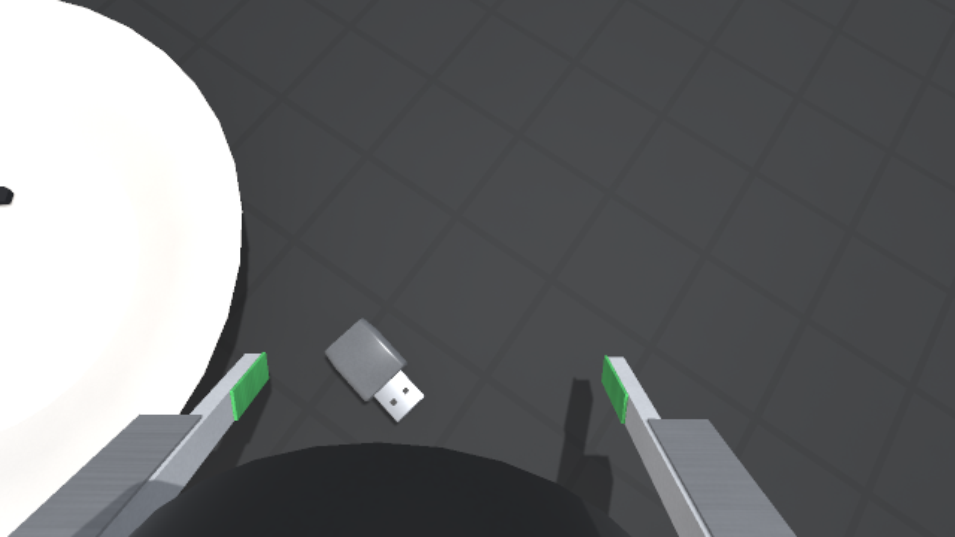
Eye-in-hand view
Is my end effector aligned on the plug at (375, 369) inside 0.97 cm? No
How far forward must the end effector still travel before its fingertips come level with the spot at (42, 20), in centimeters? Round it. Around 6 cm
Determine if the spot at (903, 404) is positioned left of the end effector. No
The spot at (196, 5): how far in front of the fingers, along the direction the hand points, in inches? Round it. Around 4 in
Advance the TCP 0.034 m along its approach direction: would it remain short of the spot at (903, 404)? No
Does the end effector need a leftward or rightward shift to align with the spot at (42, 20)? Left
